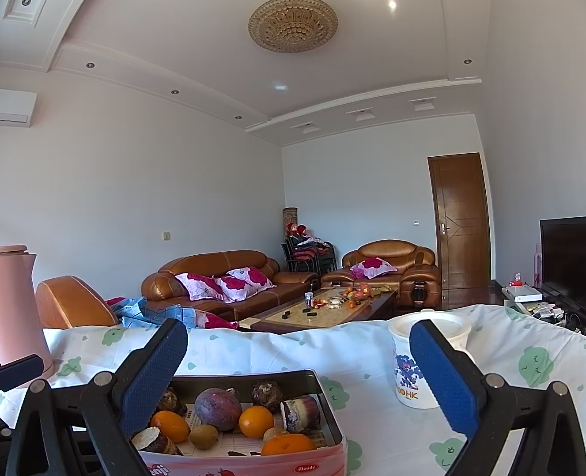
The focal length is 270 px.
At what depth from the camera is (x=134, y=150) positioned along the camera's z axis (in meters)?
2.536

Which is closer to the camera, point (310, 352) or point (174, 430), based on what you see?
point (174, 430)

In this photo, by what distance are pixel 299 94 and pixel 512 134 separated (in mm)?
2721

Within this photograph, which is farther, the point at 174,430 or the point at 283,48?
the point at 283,48

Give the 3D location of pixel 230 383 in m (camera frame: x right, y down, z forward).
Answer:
(-0.076, 0.176, 0.290)

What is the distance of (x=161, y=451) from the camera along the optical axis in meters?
0.157

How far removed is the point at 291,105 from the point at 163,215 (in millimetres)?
2353

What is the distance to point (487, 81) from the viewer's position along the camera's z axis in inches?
88.90

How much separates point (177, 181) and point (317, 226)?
2.545m

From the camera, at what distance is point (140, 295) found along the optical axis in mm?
2483

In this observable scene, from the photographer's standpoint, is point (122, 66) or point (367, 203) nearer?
point (122, 66)

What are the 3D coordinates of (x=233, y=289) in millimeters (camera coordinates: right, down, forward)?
(-601, 524, 2678)

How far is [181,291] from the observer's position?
2423 mm

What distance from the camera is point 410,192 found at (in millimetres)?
4021

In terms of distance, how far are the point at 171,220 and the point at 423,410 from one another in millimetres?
3160

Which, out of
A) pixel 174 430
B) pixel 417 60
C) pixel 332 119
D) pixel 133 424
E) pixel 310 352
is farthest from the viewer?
pixel 332 119

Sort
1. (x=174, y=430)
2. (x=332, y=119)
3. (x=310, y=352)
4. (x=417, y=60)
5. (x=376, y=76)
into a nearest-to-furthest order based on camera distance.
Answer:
(x=174, y=430), (x=310, y=352), (x=417, y=60), (x=376, y=76), (x=332, y=119)

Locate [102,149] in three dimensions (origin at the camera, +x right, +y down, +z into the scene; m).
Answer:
(-1.974, -0.923, 2.190)

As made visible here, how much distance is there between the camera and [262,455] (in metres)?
0.167

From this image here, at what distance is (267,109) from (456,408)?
13.602ft

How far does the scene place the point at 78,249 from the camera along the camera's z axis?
1947 mm

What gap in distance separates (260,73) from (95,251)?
2615 millimetres

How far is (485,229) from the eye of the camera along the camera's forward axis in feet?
11.383
